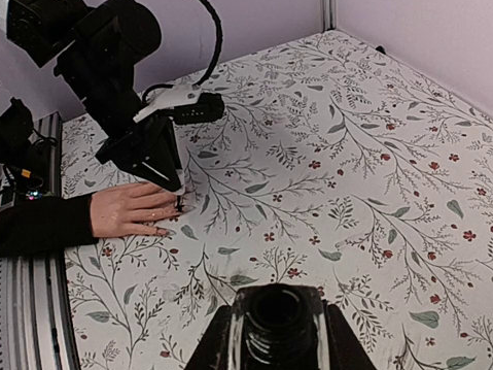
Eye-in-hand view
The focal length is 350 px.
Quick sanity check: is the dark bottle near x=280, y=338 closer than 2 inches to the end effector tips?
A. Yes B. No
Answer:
A
